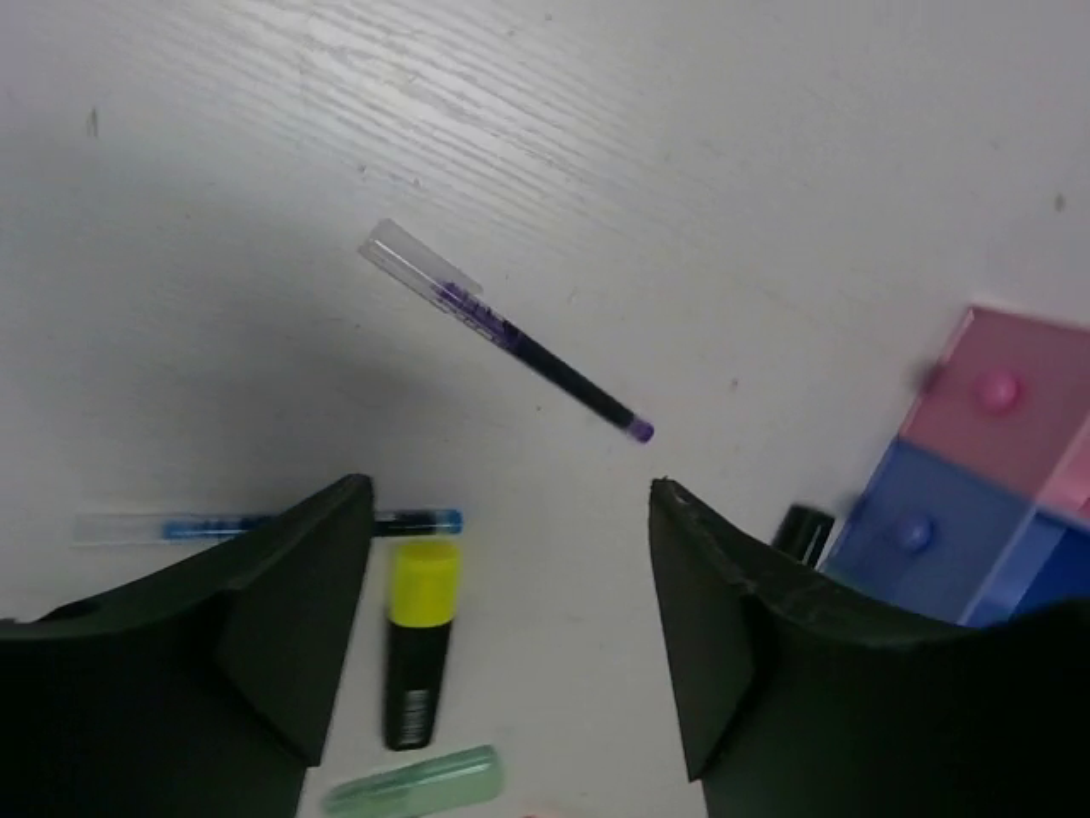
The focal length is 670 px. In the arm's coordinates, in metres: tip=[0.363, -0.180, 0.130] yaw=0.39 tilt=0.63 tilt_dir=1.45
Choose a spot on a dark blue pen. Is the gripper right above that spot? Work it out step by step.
Dark blue pen: at (513, 341)
Spot straight below the gripper: (416, 360)
Gap right in the image: about 0.037 m
Gap up in the image: about 0.004 m
Image right, in the arm's axes = (cos(yaw), sin(yaw)) = (cos(0.39), sin(0.39)) = (0.925, 0.380)
Image up, in the arm's axes = (-sin(yaw), cos(yaw)) = (-0.380, 0.925)
Move = gap right * image right + gap up * image up = 0.037 * (0.925, 0.380) + 0.004 * (-0.380, 0.925) = (0.033, 0.018) m
Target = tip + move = (0.363, -0.180) + (0.033, 0.018) = (0.396, -0.162) m
Distance to move = sqrt(0.033^2 + 0.018^2) = 0.038 m
Lined up (within 0.02 m)? 0.038 >= 0.02, so no
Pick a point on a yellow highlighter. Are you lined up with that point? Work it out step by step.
Yellow highlighter: at (418, 645)
Spot straight below the gripper: (416, 360)
Gap right in the image: about -0.010 m
Gap up in the image: about -0.121 m
Image right, in the arm's axes = (cos(yaw), sin(yaw)) = (cos(0.39), sin(0.39)) = (0.925, 0.380)
Image up, in the arm's axes = (-sin(yaw), cos(yaw)) = (-0.380, 0.925)
Move = gap right * image right + gap up * image up = -0.010 * (0.925, 0.380) + (-0.121) * (-0.380, 0.925) = (0.037, -0.116) m
Target = tip + move = (0.363, -0.180) + (0.037, -0.116) = (0.400, -0.296) m
Distance to move = sqrt(0.037^2 + (-0.116)^2) = 0.122 m
Lined up (within 0.02 m)? 0.122 >= 0.02, so no
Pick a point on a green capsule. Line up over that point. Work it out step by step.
Green capsule: at (418, 783)
Spot straight below the gripper: (416, 360)
Gap right in the image: about -0.014 m
Gap up in the image: about -0.207 m
Image right, in the arm's axes = (cos(yaw), sin(yaw)) = (cos(0.39), sin(0.39)) = (0.925, 0.380)
Image up, in the arm's axes = (-sin(yaw), cos(yaw)) = (-0.380, 0.925)
Move = gap right * image right + gap up * image up = -0.014 * (0.925, 0.380) + (-0.207) * (-0.380, 0.925) = (0.066, -0.197) m
Target = tip + move = (0.363, -0.180) + (0.066, -0.197) = (0.429, -0.377) m
Distance to move = sqrt(0.066^2 + (-0.197)^2) = 0.208 m
Lined up already (within 0.02 m)? 0.208 >= 0.02, so no
